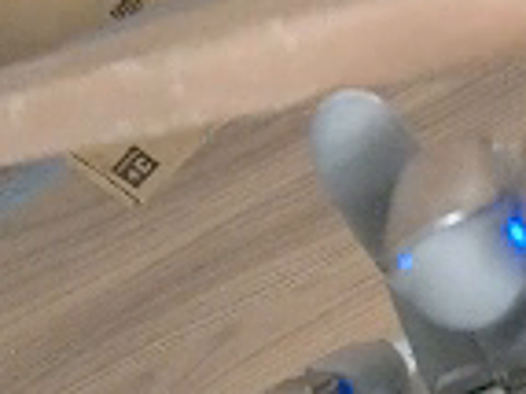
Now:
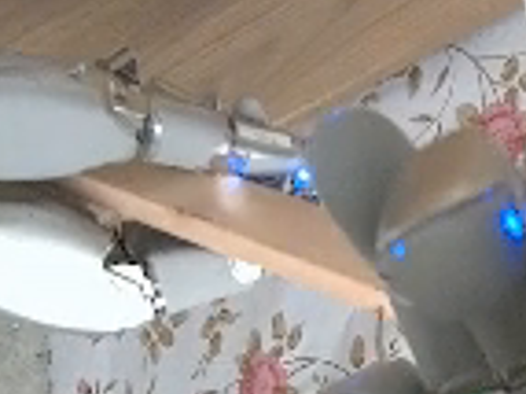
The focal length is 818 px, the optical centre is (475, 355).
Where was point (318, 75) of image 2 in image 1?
out of view
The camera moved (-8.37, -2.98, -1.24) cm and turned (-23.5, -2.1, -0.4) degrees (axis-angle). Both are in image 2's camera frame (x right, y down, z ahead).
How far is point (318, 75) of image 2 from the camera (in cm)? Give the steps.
Same point in image 1: out of view, so can't triangulate
Depth: about 67.5 cm
